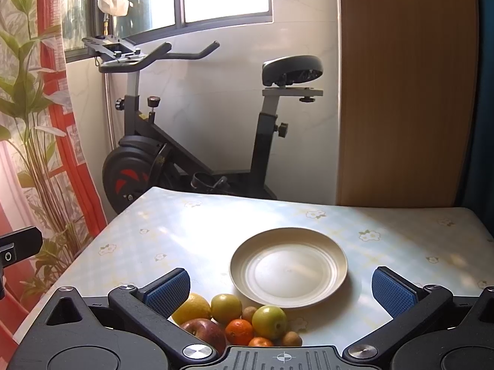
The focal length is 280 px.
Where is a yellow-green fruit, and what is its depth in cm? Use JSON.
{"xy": [226, 307], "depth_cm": 36.9}
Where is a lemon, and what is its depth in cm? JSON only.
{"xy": [191, 308], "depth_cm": 35.6}
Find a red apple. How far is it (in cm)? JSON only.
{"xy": [204, 332], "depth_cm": 31.0}
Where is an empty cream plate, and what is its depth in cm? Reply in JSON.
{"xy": [289, 272], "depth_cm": 47.2}
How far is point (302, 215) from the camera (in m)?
0.631
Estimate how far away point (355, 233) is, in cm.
56.4
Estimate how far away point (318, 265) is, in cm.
48.2
